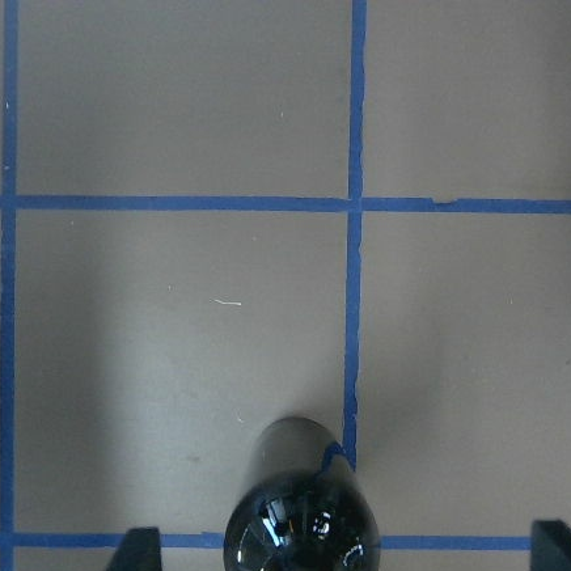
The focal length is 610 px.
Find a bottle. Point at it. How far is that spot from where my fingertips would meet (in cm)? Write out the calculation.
Where the fingertips would meet: at (342, 537), depth ≈ 16.0 cm
Bottle: at (303, 540), depth ≈ 25.5 cm
Forward = object depth − fingertip depth = 25.5 − 16.0 = 9.5 cm
Right of the fingertips ≈ -1.0 cm
Down from the fingertips ≈ 3.7 cm
Straight-line distance = √(forward² + right² + down²) = √(9.5² + (-1.0)² + 3.7²) = 10.2 cm
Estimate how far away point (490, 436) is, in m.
0.426
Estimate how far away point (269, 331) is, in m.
0.424
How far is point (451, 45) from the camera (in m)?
0.419
